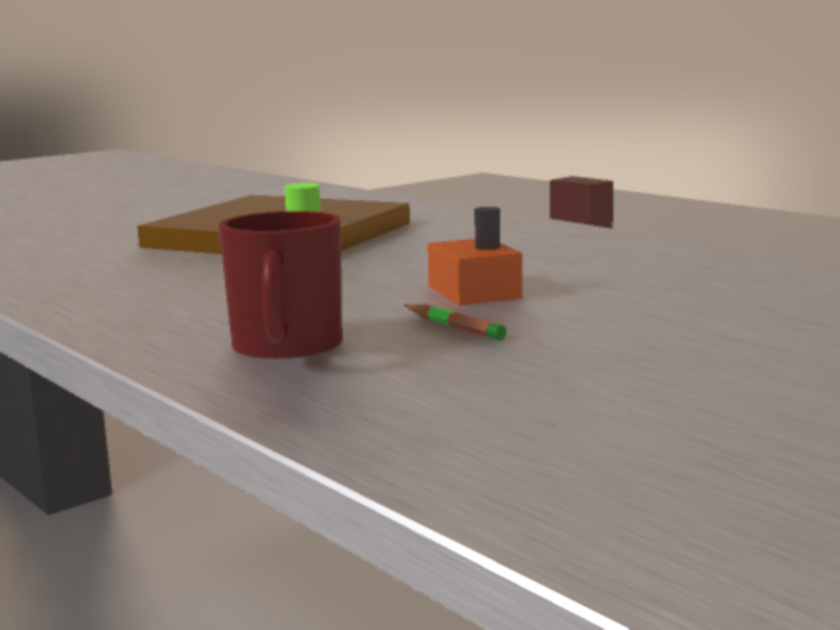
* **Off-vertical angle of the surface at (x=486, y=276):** 0 degrees
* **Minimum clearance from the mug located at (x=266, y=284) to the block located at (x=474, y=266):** 3.9 inches
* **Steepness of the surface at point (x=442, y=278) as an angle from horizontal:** 90 degrees
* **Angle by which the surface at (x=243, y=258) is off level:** 88 degrees
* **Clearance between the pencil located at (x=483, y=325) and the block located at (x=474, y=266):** 1.3 inches
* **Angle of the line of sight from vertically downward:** 75 degrees
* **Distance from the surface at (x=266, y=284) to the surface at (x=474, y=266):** 7.7 inches
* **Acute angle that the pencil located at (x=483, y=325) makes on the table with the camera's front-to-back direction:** 39 degrees
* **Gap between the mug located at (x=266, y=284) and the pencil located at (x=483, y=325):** 2.3 inches
